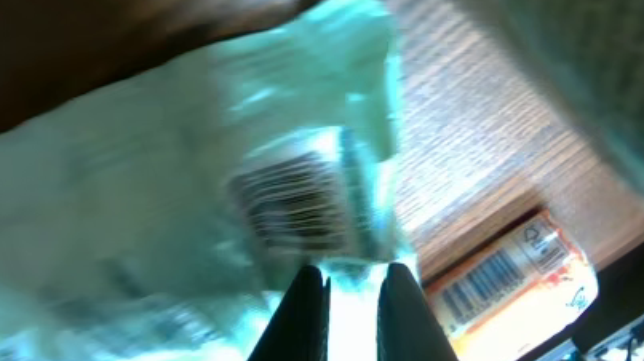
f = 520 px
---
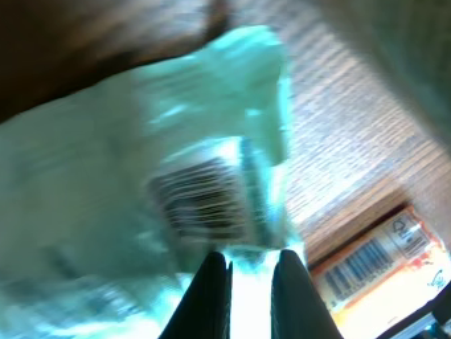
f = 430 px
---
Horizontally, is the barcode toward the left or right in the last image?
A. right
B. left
A
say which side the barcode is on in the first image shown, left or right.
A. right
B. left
A
